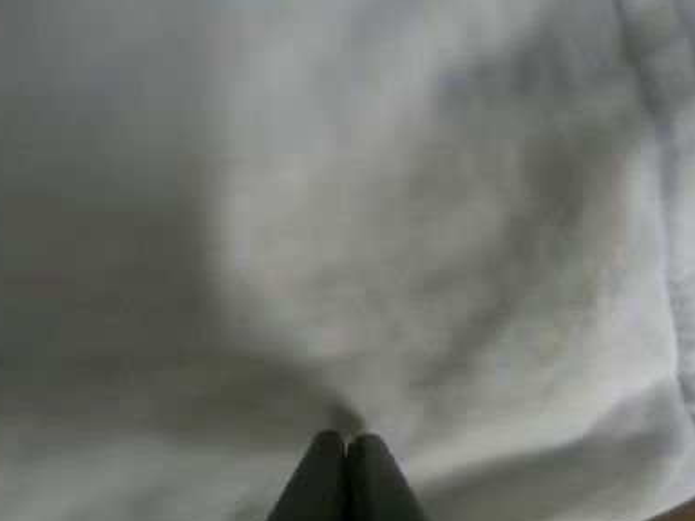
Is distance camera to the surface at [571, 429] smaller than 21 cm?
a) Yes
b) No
a
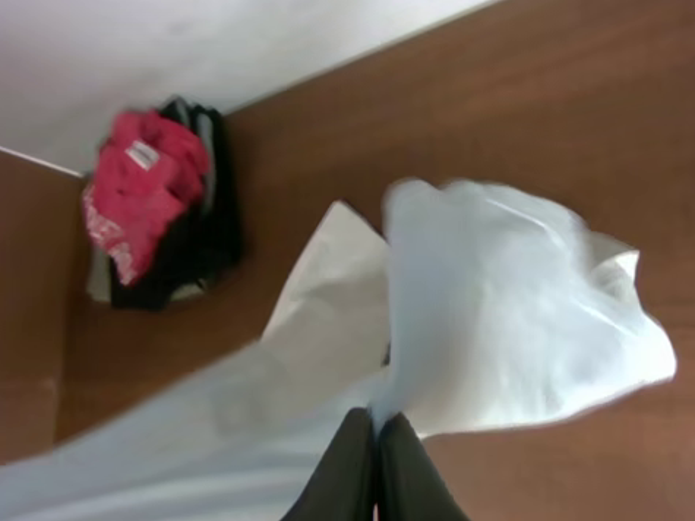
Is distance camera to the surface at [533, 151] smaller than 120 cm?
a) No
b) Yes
b
